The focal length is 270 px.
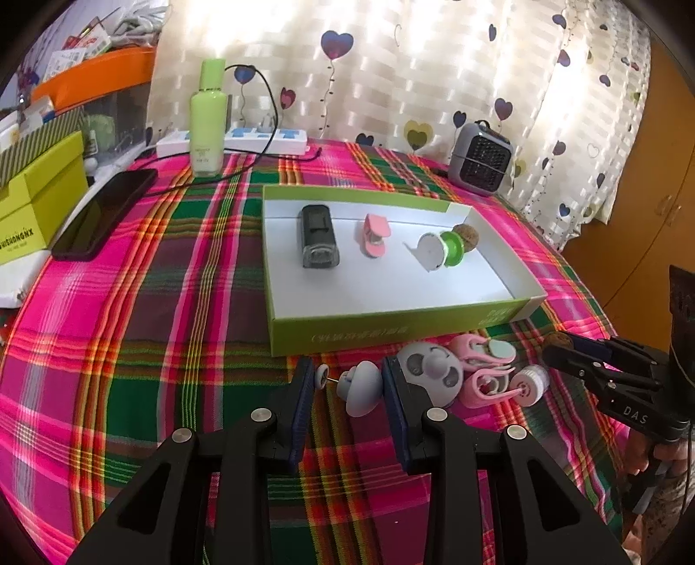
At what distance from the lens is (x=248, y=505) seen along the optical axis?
0.136ft

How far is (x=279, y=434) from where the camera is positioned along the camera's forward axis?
2.71 inches

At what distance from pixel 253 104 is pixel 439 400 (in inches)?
23.48

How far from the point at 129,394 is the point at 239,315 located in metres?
0.089

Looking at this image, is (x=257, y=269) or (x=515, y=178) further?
(x=515, y=178)

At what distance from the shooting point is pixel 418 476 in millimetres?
116

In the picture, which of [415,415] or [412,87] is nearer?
[415,415]

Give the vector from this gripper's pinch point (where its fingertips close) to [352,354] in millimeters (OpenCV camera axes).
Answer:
(4, 1, 30)

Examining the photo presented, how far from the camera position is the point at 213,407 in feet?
0.392

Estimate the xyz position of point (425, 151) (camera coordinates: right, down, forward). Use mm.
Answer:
(187, -346, 559)

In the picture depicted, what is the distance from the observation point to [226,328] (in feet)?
0.500

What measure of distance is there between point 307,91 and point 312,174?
0.870ft

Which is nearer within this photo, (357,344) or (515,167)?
(357,344)

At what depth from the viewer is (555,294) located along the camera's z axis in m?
0.277

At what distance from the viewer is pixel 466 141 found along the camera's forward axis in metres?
0.385

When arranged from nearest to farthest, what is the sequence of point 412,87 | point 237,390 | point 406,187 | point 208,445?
point 208,445
point 237,390
point 406,187
point 412,87

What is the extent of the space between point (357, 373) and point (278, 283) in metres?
0.102

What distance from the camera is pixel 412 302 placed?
0.666ft

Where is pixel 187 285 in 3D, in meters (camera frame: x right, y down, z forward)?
(-0.114, -0.007, 0.167)

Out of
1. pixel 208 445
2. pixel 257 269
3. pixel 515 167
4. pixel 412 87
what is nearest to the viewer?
pixel 208 445

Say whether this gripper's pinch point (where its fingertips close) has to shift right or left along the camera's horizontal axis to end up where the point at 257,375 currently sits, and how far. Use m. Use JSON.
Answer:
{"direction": "left", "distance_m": 0.050}

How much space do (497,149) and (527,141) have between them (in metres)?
0.317

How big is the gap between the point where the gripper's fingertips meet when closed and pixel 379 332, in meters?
0.033

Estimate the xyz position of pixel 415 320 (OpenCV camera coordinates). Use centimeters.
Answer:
(4.1, 1.5, 15.6)

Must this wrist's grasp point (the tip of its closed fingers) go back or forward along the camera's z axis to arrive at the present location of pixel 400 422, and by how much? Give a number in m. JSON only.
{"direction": "back", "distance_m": 0.055}

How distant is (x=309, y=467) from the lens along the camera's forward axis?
0.366ft

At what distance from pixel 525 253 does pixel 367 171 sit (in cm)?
27.4
